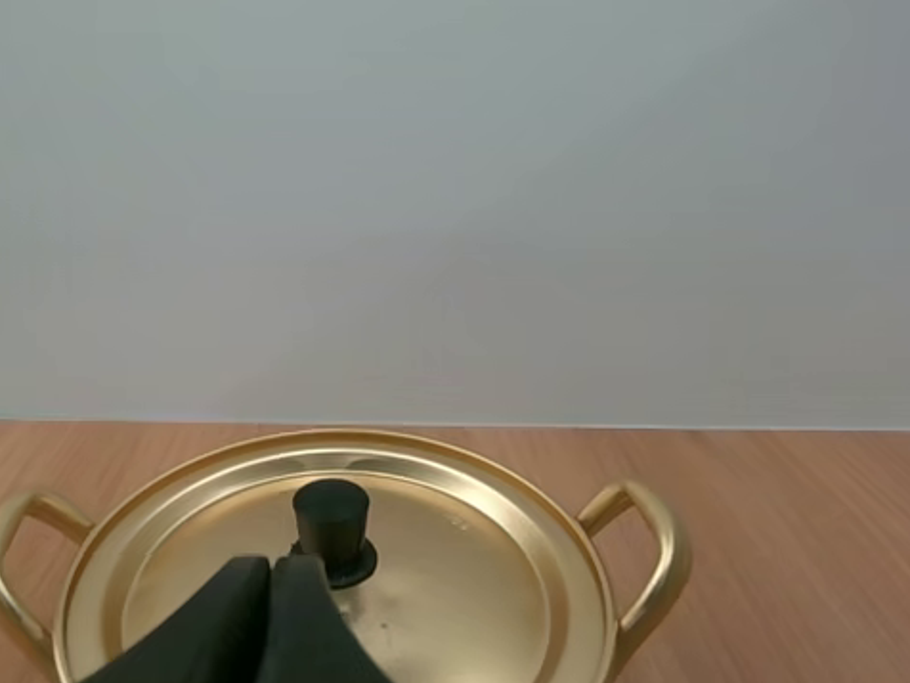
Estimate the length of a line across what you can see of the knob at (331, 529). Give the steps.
True size ~ 3.3 cm
Endpoints: (325, 479), (340, 588)
Size in pixels = sqrt((340 - 325)**2 + (588 - 479)**2) = 110 px
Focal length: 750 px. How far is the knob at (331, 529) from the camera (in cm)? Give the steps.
Distance from the camera = focal length * true size / size in pixels = 750 * 3.3 / 110 = 22.5 cm
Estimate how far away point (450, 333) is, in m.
0.415
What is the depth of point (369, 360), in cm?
42.5
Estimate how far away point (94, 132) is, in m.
0.359
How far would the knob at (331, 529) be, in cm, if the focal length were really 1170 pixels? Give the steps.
Distance from the camera = focal length * true size / size in pixels = 1170 * 3.3 / 110 = 35.1 cm
